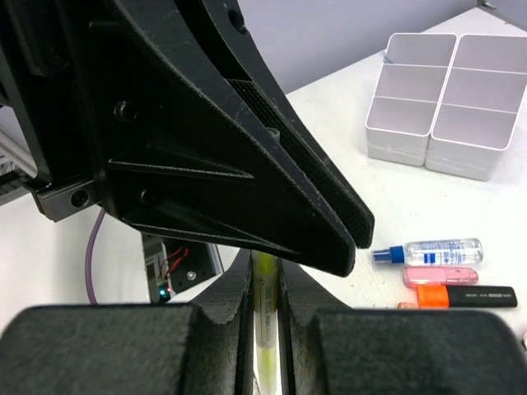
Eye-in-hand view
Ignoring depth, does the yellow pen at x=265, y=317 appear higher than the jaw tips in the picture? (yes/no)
no

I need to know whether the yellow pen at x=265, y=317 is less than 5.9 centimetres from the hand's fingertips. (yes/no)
yes

